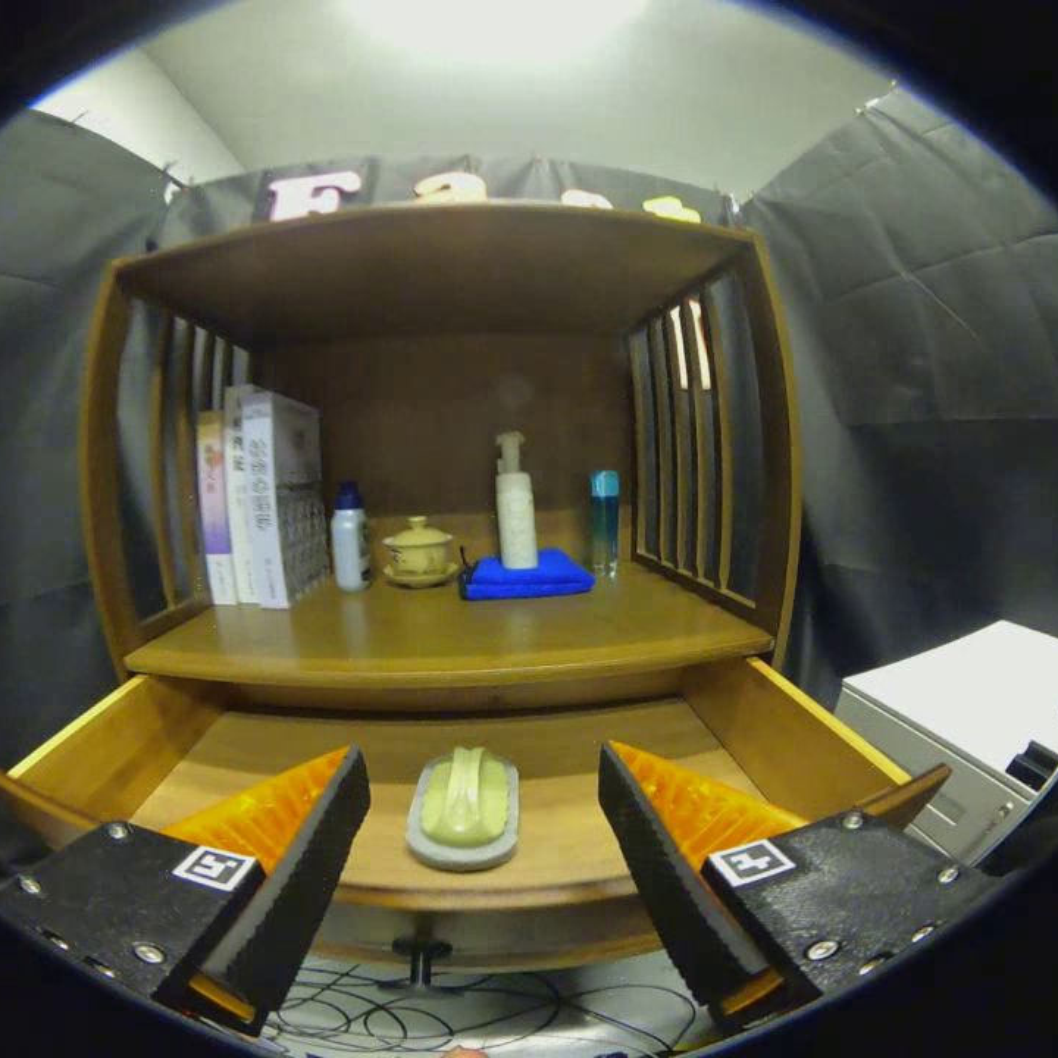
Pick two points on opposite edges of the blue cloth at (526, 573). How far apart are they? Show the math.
True size ≈ 12.0 cm
Opposite edges: (470, 577), (582, 570)
Size in pixels = √((582 − 470)² + (577 − 570)²) = 112 px
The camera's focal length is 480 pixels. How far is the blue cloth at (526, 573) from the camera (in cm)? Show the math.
Depth = focal length × true size / size in pixels = 480 × 12.0 / 112 = 51.4 cm
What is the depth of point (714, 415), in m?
0.389
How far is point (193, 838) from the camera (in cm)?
7.6
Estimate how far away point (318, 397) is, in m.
0.615
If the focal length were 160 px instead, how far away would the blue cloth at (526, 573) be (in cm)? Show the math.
Depth = focal length × true size / size in pixels = 160 × 12.0 / 112 = 17.1 cm
